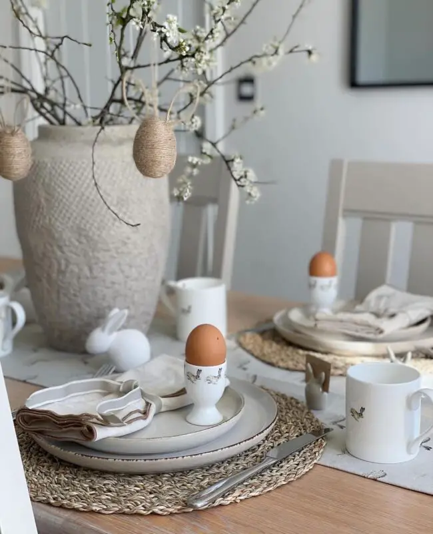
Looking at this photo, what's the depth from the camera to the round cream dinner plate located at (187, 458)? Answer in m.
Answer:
~1.32 m
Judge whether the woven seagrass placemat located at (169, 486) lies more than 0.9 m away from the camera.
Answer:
yes
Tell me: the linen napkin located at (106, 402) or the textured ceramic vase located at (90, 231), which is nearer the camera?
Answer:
the linen napkin
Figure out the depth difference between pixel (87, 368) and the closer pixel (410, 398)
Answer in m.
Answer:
~0.39 m
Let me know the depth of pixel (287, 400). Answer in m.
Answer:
~1.54 m
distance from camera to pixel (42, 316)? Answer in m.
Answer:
~1.80 m
